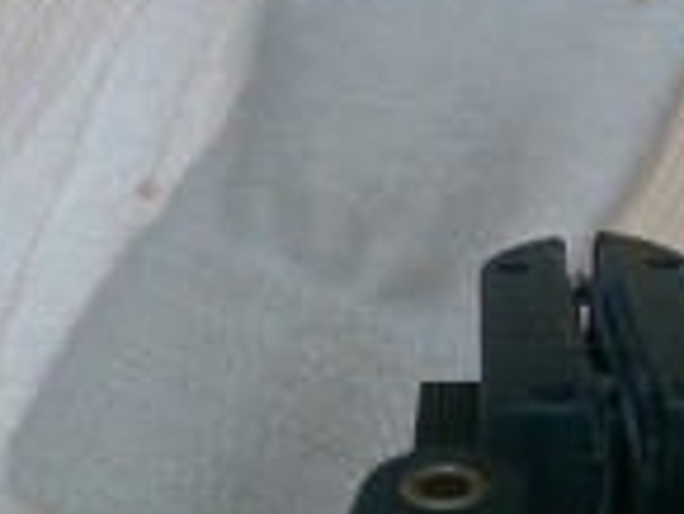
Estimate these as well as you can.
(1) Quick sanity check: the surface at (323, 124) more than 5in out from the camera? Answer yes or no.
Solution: yes
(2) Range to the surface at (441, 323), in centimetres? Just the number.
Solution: 17.4
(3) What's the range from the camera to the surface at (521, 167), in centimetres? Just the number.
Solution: 19.0
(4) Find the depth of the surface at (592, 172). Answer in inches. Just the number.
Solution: 7.8
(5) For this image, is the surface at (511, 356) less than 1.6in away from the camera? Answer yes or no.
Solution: no
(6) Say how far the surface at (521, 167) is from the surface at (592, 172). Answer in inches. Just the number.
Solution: 0.7
